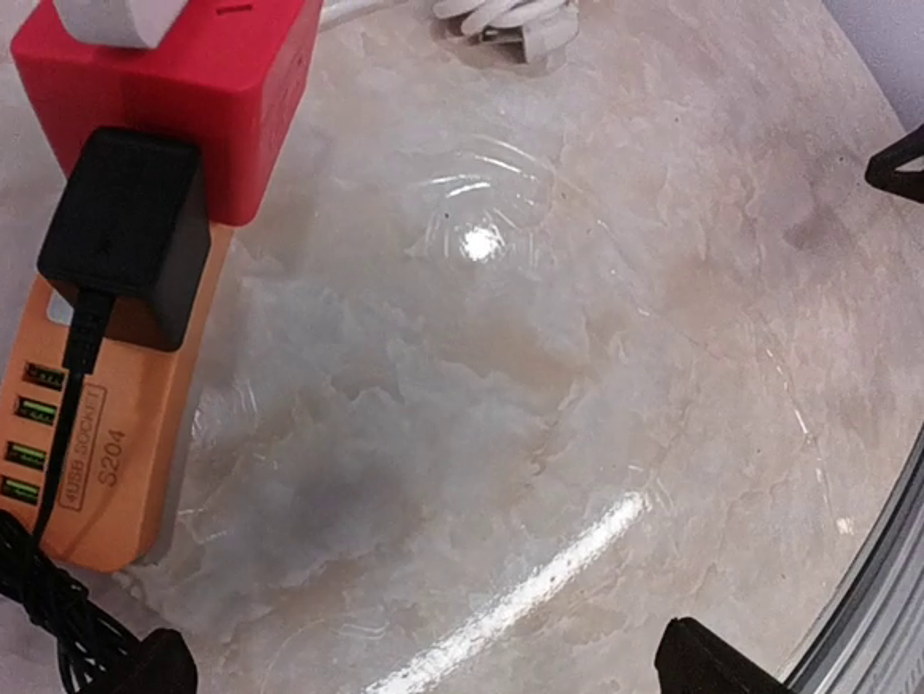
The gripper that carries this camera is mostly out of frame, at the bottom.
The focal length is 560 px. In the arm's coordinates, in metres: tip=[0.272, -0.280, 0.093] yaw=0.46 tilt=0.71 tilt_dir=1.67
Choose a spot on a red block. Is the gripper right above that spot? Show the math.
Red block: pixel (221, 86)
Where the gripper would land: (349, 590)
Gap right in the image ≈ -0.041 m
Gap up in the image ≈ 0.104 m
Image right, in the arm's axes = (cos(yaw), sin(yaw)) = (cos(0.46), sin(0.46)) = (0.896, 0.444)
Image up, in the arm's axes = (-sin(yaw), cos(yaw)) = (-0.444, 0.896)
Move = gap right * image right + gap up * image up = -0.041 * (0.896, 0.444) + 0.104 * (-0.444, 0.896) = (-0.083, 0.075) m
New position = tip + move = (0.272, -0.280) + (-0.083, 0.075) = (0.189, -0.205) m
Distance to move = sqrt((-0.083)^2 + 0.075^2) = 0.112 m
Lined up (within 0.02 m)? 0.112 >= 0.02, so no
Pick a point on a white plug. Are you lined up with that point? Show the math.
White plug: pixel (99, 23)
Where the gripper would land: (349, 590)
Gap right in the image ≈ -0.064 m
Gap up in the image ≈ 0.108 m
Image right, in the arm's axes = (cos(yaw), sin(yaw)) = (cos(0.46), sin(0.46)) = (0.896, 0.444)
Image up, in the arm's axes = (-sin(yaw), cos(yaw)) = (-0.444, 0.896)
Move = gap right * image right + gap up * image up = -0.064 * (0.896, 0.444) + 0.108 * (-0.444, 0.896) = (-0.105, 0.068) m
New position = tip + move = (0.272, -0.280) + (-0.105, 0.068) = (0.167, -0.212) m
Distance to move = sqrt((-0.105)^2 + 0.068^2) = 0.125 m
Lined up (within 0.02 m)? 0.125 >= 0.02, so no
